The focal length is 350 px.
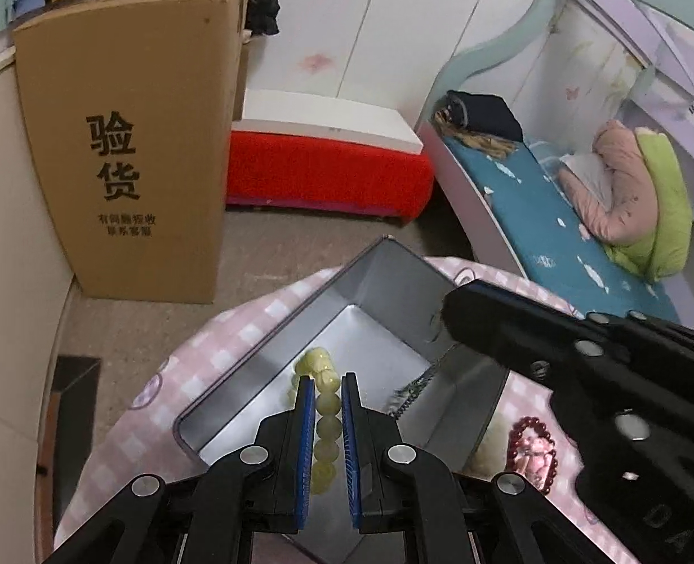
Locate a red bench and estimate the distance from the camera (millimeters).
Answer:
[326,172], 1154 millimeters

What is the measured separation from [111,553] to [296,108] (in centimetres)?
127.7

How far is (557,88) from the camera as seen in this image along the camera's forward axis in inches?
51.33

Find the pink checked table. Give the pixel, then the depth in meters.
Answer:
(241, 336), 0.199 meters

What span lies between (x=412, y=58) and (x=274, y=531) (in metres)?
1.506

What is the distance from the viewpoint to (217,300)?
3.350 ft

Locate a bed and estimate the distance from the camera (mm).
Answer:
[557, 212], 1165 mm

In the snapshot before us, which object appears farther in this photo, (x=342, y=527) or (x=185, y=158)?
(x=185, y=158)

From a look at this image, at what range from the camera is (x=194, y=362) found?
0.180 m

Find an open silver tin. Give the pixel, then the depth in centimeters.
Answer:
[410, 268], 18.4 centimeters

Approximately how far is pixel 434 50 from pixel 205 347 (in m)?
1.452

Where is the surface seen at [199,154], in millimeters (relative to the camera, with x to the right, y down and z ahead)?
(-296, -267, 634)

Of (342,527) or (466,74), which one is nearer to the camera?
(342,527)

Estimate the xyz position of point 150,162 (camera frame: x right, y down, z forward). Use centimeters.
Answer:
(-40.1, -25.6, 61.1)

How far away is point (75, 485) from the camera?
1.815ft

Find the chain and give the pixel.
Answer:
(416, 389)

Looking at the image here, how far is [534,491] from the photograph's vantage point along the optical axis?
0.197 feet

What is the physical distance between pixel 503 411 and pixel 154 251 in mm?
862

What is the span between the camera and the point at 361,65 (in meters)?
1.192

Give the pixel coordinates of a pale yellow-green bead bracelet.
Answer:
[326, 432]

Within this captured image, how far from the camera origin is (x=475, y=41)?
1127mm

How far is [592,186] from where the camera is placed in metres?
1.193

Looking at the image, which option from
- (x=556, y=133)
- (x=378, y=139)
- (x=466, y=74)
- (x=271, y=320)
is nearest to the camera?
(x=271, y=320)
